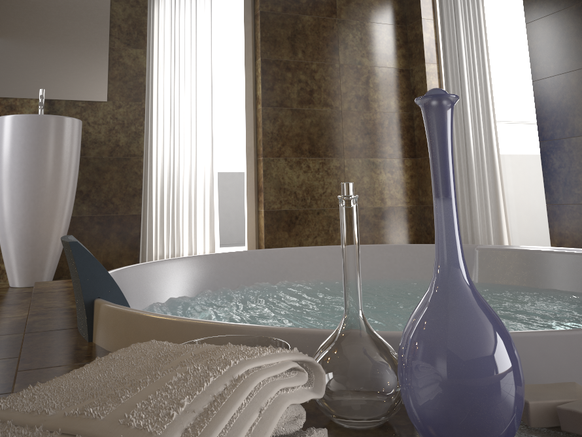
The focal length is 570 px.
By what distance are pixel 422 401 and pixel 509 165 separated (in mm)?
3874

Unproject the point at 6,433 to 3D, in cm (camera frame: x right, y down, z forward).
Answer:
(-23, 17, 50)

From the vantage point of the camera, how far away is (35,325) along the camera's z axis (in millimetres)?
1451

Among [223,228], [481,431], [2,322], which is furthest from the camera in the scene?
[223,228]

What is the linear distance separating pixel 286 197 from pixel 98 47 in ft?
5.31

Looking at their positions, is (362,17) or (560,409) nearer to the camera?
(560,409)

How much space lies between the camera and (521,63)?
13.6ft

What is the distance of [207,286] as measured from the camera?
7.31ft

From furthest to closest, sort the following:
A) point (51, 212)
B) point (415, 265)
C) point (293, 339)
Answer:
point (51, 212)
point (415, 265)
point (293, 339)

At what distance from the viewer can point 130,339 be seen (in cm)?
112

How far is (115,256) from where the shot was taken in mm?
3562

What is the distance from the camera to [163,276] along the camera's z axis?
6.80 feet

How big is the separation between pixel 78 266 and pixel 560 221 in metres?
2.78

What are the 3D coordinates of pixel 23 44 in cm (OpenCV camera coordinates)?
(-165, -105, 329)

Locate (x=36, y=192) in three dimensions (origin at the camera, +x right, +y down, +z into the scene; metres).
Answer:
(-1.34, -0.14, 2.98)

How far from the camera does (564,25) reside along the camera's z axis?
9.98ft

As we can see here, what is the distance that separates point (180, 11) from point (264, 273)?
213cm

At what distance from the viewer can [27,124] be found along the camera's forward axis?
116 inches

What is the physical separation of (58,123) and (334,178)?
1954mm

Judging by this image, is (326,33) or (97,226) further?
(326,33)

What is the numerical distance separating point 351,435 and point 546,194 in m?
2.93

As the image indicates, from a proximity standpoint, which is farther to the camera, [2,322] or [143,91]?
[143,91]

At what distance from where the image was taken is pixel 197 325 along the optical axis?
101 centimetres
